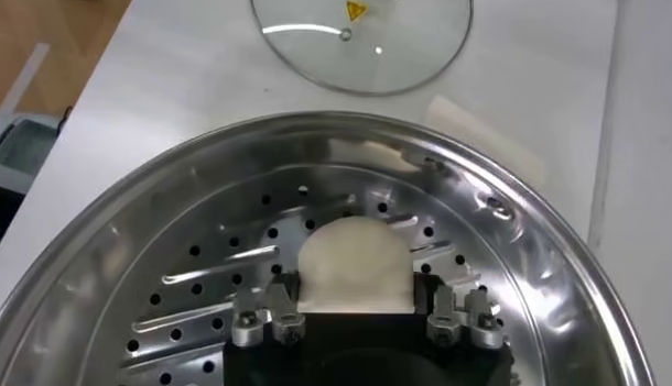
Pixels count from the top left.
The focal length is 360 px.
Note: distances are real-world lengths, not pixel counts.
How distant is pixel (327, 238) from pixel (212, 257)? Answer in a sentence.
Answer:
The direct distance between pixel (212, 257) and pixel (327, 238) works out to 7.4 cm.
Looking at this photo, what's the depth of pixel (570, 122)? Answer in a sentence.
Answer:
Seen from the camera, pixel (570, 122) lies at a depth of 44.9 cm.
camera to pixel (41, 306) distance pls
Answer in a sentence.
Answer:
Seen from the camera, pixel (41, 306) lies at a depth of 15.7 cm.
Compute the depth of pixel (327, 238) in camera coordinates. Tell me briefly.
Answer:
Pixel (327, 238) appears at a camera distance of 23.2 cm.
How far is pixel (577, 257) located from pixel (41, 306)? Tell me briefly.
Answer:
The estimated distance from pixel (41, 306) to pixel (577, 257) is 24.4 cm.
